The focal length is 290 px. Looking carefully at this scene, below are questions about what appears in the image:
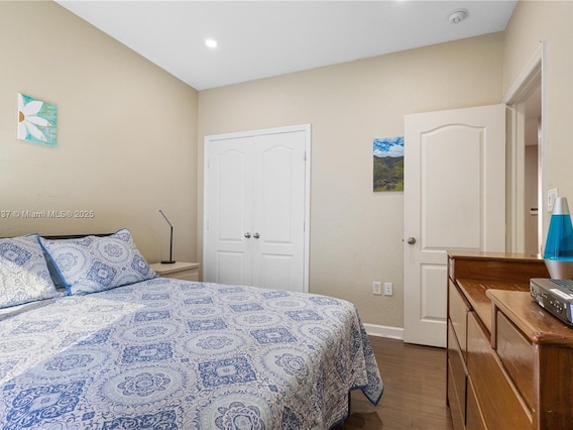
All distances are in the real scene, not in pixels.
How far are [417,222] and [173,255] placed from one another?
2.68 meters

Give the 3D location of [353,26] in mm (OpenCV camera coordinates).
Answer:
(581, -1624, 2537)

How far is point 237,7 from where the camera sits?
2.32 meters

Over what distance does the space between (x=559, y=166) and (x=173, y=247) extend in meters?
3.42

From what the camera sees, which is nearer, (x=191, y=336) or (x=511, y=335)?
(x=511, y=335)

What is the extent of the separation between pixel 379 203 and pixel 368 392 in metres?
1.76

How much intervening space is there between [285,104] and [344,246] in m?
1.73

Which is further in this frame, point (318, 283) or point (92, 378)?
point (318, 283)

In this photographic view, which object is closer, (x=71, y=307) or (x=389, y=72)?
(x=71, y=307)

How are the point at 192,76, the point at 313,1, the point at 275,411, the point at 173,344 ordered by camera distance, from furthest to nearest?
1. the point at 192,76
2. the point at 313,1
3. the point at 173,344
4. the point at 275,411

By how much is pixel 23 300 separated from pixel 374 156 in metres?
2.89

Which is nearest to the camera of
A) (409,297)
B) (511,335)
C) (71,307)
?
(511,335)

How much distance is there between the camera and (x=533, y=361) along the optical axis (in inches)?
20.8

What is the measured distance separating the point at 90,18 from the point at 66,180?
1.38 m

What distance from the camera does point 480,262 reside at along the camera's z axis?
148 cm

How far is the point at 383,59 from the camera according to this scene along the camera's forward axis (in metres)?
2.94

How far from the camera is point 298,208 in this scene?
3290 mm

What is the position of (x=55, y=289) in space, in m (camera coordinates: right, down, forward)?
(-1.45, 0.47, 1.85)

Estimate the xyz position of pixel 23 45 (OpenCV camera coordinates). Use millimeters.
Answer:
(-1854, -1193, 2084)

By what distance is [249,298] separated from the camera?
5.99 ft

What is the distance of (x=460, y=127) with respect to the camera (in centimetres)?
258

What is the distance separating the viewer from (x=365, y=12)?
2363mm

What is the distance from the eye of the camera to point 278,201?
3375mm
